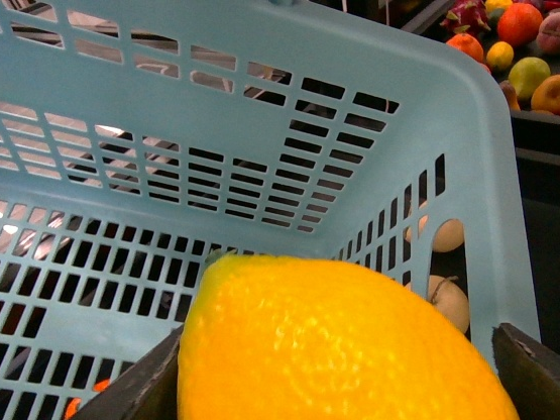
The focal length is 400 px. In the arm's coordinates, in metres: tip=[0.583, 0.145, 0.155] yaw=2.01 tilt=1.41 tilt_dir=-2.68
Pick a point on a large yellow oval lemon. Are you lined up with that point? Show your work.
Large yellow oval lemon: pixel (339, 363)
Going straight down, the gripper lands at: (341, 337)
Offset right in the image ≈ 0.000 m
Offset up in the image ≈ -0.023 m
Image right, in the arm's axes = (cos(yaw), sin(yaw)) = (cos(2.01), sin(2.01)) = (-0.425, 0.905)
Image up, in the arm's axes = (-sin(yaw), cos(yaw)) = (-0.905, -0.425)
Move = offset right · image right + offset up · image up = 0.000 · (-0.425, 0.905) + (-0.023) · (-0.905, -0.425) = (0.021, 0.010) m
Target = tip + move = (0.583, 0.145) + (0.021, 0.010) = (0.604, 0.155) m
Length of the move = √(0.021² + 0.010²) = 0.023 m
Lined up (within 0.02 m)? 0.023 ≥ 0.02, so no
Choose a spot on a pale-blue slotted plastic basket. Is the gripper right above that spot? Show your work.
Pale-blue slotted plastic basket: pixel (472, 110)
Going straight down, the gripper lands at: (341, 337)
Offset right in the image ≈ 0.070 m
Offset up in the image ≈ 0.128 m
Image right, in the arm's axes = (cos(yaw), sin(yaw)) = (cos(2.01), sin(2.01)) = (-0.425, 0.905)
Image up, in the arm's axes = (-sin(yaw), cos(yaw)) = (-0.905, -0.425)
Move = offset right · image right + offset up · image up = 0.070 · (-0.425, 0.905) + 0.128 · (-0.905, -0.425) = (-0.146, 0.009) m
Target = tip + move = (0.583, 0.145) + (-0.146, 0.009) = (0.437, 0.154) m
Length of the move = √((-0.146)² + 0.009²) = 0.146 m
Lined up (within 0.02 m)? 0.146 ≥ 0.02, so no
